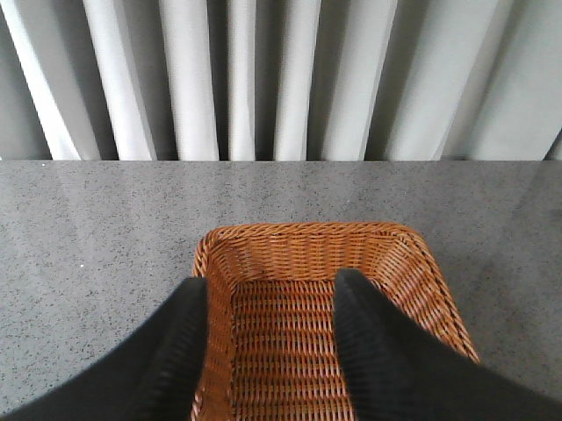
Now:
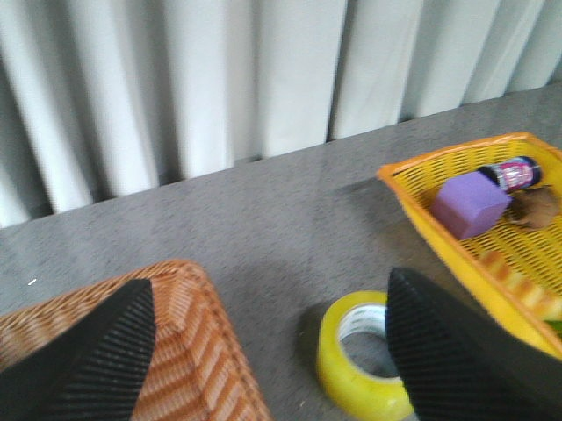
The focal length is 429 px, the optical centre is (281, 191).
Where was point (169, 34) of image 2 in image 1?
[432, 18]
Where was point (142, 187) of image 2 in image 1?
[353, 158]
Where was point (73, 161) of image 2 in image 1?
[307, 120]
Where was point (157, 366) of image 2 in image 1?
hidden
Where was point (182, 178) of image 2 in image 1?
[387, 160]
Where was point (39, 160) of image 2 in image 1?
[283, 113]
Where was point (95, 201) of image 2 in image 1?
[308, 161]
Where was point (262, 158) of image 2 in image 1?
[468, 159]
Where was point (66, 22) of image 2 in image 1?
out of view
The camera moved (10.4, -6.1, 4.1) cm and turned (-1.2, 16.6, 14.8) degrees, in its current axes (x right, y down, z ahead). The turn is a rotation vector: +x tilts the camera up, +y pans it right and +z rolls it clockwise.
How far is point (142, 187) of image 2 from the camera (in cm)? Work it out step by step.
Match in image 1: (353, 158)
Lens distortion: small
Corrected for the turn = (353, 158) rotated by (1.2, -16.6, -14.8) degrees = (217, 148)
Disparity in x = 217 - 142 = 75 px
Pixels from centre = 217 - 281 = -64 px
Depth = (focal length * move right - pixels from centre * move ahead) / disparity = (429 * 10.4 - (-64) * 4.1) / 75 = (4461.6 - (-262.4)) / 75 = 4724 / 75 = 63.0 cm
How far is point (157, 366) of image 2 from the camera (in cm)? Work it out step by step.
Match in image 1: hidden, so can't triangulate
Estimated depth ~ 42.1 cm
